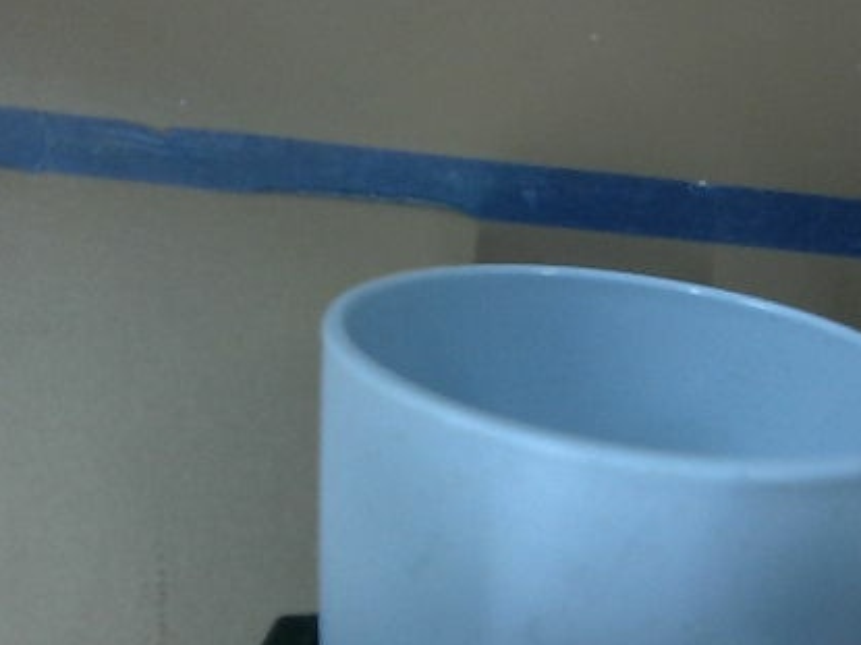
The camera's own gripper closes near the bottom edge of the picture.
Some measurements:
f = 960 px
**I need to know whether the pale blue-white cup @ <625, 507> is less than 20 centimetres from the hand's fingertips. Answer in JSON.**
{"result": true}

